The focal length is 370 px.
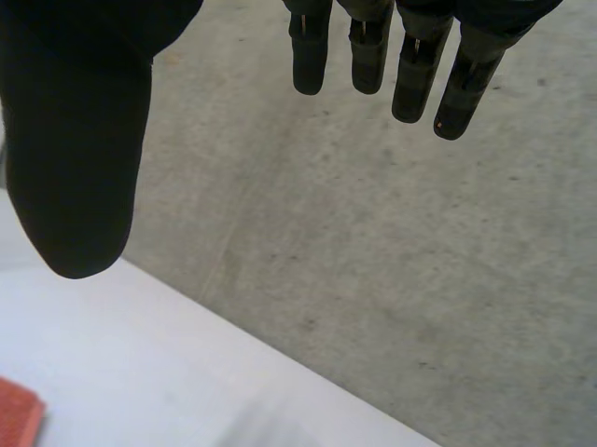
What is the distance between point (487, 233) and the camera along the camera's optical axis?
0.582 m

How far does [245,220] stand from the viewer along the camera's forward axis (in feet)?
2.242

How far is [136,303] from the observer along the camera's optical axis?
608 millimetres

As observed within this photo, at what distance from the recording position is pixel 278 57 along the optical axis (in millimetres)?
659

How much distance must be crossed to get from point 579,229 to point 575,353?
19.0 cm

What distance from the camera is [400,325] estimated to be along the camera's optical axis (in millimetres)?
620

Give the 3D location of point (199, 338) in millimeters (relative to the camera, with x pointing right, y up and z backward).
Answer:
(-155, -191, -592)

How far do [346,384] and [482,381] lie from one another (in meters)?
0.222

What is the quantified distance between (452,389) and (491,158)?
38.2 centimetres

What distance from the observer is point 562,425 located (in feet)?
1.852

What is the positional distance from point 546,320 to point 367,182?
1.149ft

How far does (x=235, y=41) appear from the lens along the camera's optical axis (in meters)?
0.679

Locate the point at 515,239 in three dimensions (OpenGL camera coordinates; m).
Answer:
(0.345, -0.030, -0.572)

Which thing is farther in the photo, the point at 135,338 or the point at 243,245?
the point at 243,245

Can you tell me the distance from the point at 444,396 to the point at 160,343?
464 mm

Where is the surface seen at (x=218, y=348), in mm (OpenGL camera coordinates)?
(-123, -207, -591)

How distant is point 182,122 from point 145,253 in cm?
27.2

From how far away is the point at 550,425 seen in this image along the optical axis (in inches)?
22.37

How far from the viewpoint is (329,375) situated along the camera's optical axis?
2.134 ft
